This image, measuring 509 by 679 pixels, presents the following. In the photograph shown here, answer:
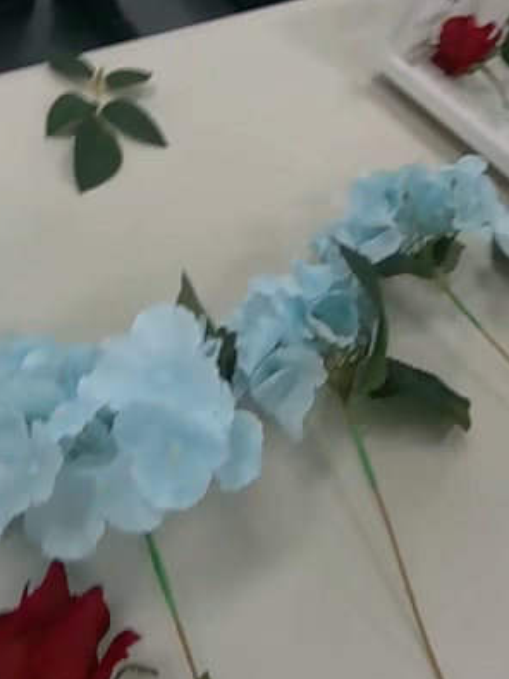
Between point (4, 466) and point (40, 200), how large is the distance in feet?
0.793

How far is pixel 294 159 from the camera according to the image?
2.040 ft

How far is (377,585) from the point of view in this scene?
1.338ft

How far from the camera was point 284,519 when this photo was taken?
0.410 metres

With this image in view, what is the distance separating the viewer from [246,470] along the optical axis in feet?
1.030

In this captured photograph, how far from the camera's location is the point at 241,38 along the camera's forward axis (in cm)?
70.7

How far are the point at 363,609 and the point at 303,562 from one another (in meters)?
0.044

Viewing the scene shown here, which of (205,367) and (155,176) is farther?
(155,176)

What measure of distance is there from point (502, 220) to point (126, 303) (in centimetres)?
32.2

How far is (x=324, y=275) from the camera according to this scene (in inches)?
16.50

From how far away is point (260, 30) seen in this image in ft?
2.397

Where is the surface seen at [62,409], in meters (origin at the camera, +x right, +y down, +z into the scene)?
(-0.083, 0.030, 0.299)

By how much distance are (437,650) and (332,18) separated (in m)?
0.722

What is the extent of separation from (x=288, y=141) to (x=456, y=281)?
206mm

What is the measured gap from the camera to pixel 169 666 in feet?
1.123

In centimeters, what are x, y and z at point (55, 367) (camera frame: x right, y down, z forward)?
(-9.1, 1.2, 31.7)

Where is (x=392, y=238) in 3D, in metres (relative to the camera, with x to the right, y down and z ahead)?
(0.103, -0.075, 0.493)

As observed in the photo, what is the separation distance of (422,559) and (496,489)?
9.5cm

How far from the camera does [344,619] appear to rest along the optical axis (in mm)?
388

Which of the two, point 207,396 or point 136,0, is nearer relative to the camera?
point 207,396

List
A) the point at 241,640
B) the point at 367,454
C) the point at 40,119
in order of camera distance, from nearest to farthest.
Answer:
the point at 241,640 < the point at 367,454 < the point at 40,119

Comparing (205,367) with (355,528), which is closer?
(205,367)

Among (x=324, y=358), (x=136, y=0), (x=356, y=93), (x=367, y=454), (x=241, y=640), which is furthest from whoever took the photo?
(x=136, y=0)
